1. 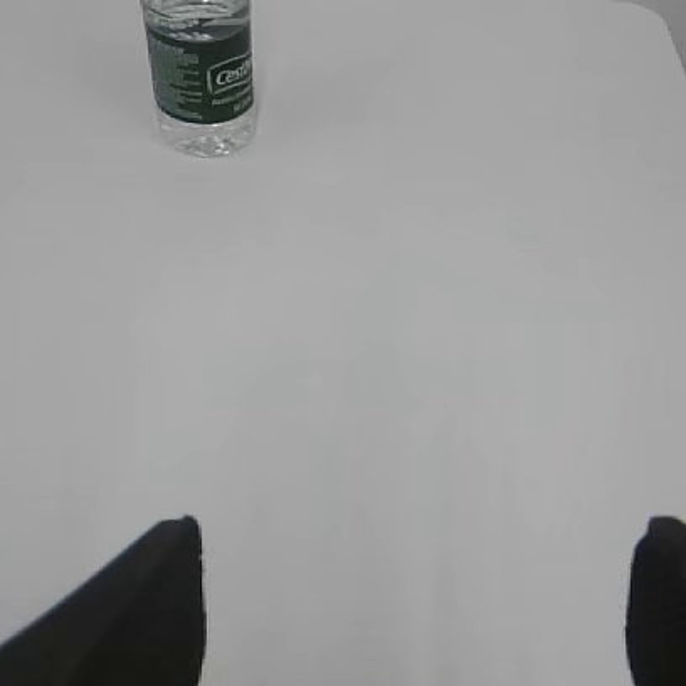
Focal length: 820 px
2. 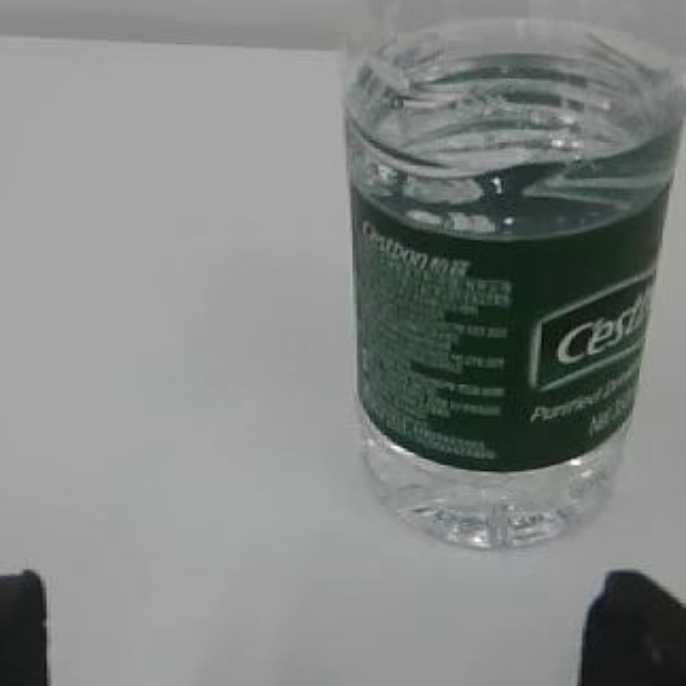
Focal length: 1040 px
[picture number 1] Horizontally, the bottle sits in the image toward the left.
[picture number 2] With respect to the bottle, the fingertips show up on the left side of the frame.
